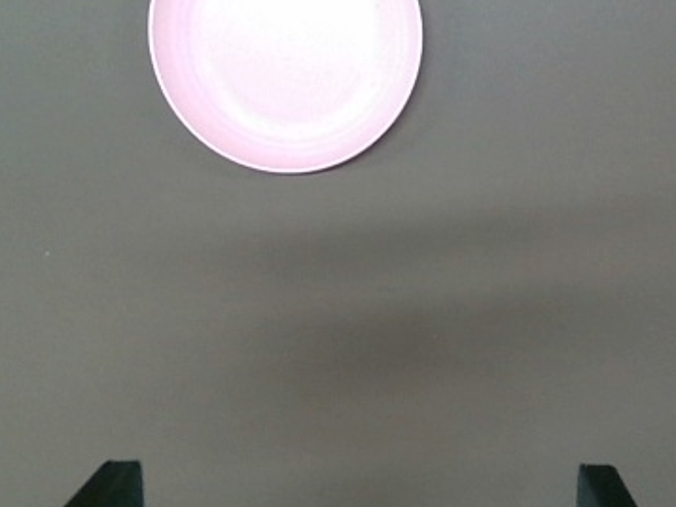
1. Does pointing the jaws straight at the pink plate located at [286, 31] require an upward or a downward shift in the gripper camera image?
up
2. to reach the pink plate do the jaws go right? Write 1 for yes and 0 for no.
0
